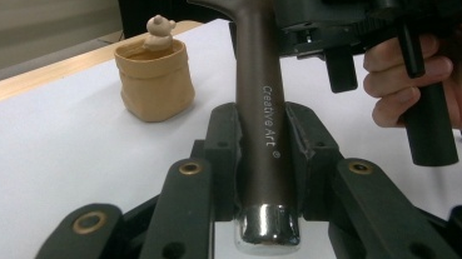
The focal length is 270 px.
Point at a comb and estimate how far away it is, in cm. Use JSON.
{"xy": [257, 84], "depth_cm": 8.7}
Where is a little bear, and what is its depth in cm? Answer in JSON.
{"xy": [159, 29], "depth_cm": 30.6}
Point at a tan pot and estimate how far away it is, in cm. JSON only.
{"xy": [155, 80], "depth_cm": 28.3}
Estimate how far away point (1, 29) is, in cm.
118.1
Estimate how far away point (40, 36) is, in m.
1.31
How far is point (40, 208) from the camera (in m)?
0.21
